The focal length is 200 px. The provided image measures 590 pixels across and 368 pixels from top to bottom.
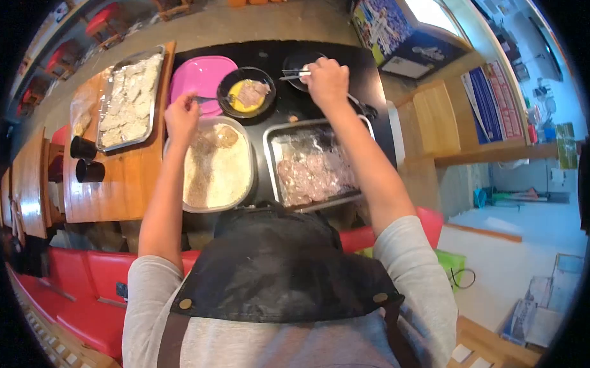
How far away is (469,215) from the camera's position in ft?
5.313

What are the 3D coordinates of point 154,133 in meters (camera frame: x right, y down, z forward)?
(-0.399, -0.143, 0.435)

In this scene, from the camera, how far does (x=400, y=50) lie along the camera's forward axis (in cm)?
99.8

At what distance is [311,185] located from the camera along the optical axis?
57.7cm

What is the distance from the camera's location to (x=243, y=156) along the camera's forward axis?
19.52 inches

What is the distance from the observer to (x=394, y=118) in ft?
3.162

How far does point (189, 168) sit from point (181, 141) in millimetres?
198

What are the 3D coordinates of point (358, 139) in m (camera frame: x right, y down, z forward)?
(0.115, -0.081, 0.334)

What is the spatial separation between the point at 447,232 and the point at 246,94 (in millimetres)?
2214

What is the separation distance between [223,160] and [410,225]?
0.453 meters

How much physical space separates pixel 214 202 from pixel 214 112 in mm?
265

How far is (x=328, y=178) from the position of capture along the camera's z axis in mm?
592

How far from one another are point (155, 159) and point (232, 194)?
25.4cm

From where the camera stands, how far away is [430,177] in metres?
1.504

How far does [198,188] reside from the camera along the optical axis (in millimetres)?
481

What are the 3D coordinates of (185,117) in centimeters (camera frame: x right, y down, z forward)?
(-20.4, -12.4, 30.6)

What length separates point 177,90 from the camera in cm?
48.5

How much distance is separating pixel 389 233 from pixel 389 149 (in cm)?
46.1
